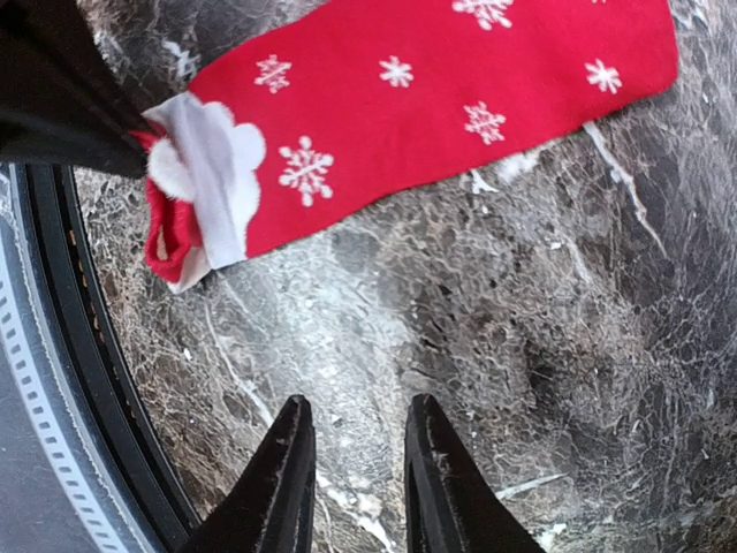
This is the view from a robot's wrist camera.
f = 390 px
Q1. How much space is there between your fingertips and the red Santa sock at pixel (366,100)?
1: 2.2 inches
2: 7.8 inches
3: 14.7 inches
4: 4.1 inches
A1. 4: 4.1 inches

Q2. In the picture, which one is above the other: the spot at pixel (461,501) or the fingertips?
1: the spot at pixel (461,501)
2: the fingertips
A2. 2: the fingertips

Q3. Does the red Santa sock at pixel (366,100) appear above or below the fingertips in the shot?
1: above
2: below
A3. 1: above

